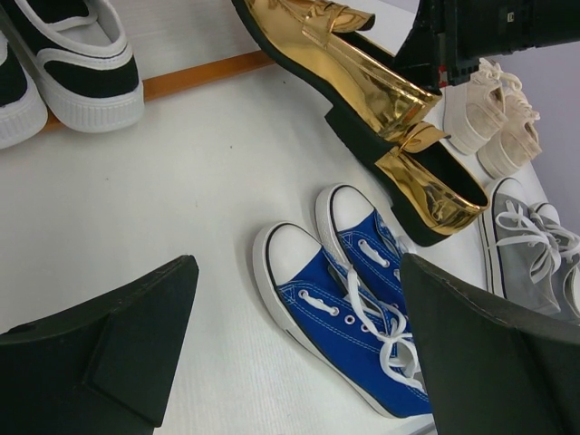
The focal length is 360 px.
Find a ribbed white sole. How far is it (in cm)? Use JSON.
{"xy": [23, 118], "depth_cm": 24.3}
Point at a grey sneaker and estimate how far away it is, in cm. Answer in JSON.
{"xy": [522, 257], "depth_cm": 52.9}
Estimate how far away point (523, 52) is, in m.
0.829
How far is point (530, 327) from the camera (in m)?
0.072
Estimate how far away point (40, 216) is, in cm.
29.6
